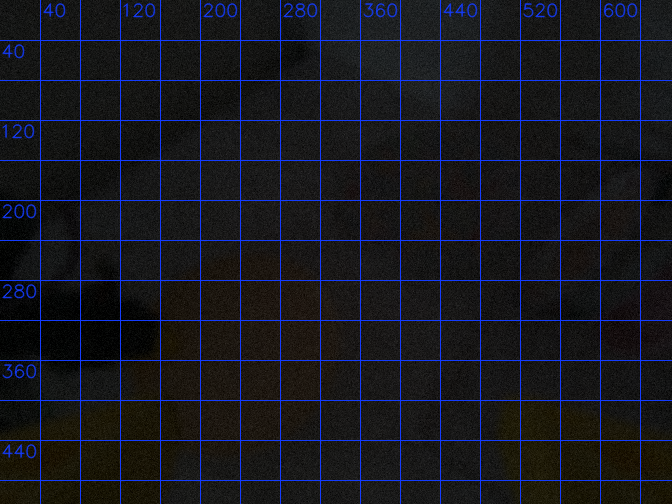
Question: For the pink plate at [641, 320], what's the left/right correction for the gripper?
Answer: right 27.6 cm

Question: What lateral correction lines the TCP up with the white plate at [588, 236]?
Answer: right 25.4 cm

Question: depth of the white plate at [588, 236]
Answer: 41.8 cm

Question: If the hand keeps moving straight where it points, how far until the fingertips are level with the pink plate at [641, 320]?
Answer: 24.9 cm

